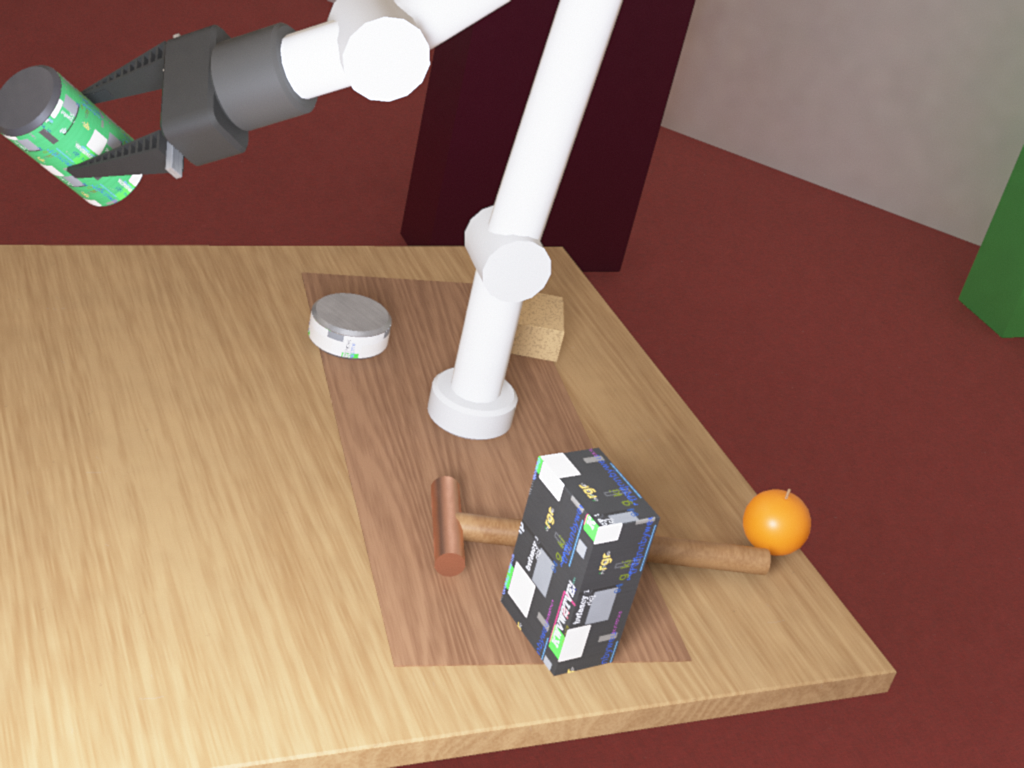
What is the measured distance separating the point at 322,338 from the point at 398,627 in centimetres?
41.7

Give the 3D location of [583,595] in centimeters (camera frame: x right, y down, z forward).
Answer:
(5.6, 16.6, 115.5)

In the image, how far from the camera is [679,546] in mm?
1341

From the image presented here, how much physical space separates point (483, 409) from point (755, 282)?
85.81 inches

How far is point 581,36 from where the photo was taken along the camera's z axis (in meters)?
1.260

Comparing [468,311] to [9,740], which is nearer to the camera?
[9,740]

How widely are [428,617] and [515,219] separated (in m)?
0.374

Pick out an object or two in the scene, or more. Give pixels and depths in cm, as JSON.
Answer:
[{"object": "hammer", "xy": [506, 531], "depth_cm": 131.2}]

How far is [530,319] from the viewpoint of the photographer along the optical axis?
5.269 feet

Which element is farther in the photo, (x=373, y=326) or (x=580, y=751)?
(x=580, y=751)

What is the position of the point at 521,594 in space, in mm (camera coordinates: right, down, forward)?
(8, 176, 1229)

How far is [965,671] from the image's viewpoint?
2.444m

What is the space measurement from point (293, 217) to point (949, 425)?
150.6 centimetres

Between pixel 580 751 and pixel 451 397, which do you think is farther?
pixel 580 751

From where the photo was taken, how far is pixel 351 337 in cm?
151.7

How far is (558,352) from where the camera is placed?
161.2 centimetres

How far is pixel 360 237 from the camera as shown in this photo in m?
3.295

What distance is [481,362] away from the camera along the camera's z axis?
4.687ft
